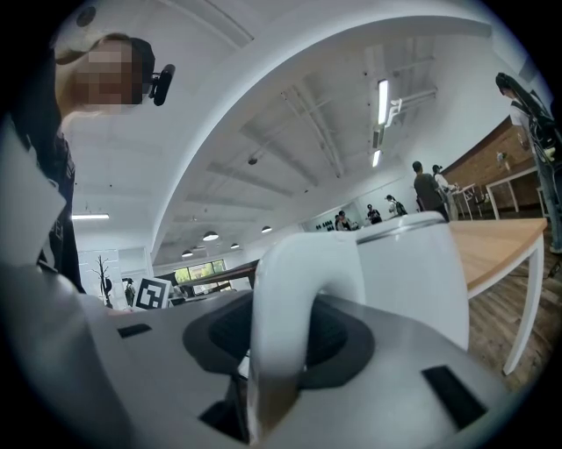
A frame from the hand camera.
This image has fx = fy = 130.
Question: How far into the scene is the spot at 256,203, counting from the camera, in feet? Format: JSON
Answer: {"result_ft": 21.4}

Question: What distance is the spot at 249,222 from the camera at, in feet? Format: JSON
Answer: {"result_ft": 25.8}

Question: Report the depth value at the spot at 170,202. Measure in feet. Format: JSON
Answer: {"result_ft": 5.4}

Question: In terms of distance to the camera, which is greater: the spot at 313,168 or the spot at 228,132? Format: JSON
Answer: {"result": "spot at 313,168"}

